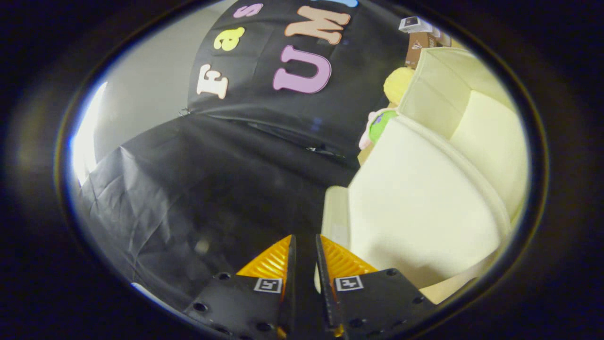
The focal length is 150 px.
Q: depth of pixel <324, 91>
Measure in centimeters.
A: Approximately 72.0 centimeters.
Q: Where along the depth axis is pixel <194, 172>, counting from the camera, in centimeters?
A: Approximately 49.8 centimeters.
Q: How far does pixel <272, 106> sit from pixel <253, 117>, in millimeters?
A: Approximately 145 millimeters.
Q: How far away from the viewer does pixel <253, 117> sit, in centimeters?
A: Approximately 85.6 centimeters.
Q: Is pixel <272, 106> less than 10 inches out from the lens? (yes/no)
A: No.
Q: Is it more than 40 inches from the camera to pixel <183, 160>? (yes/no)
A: No.
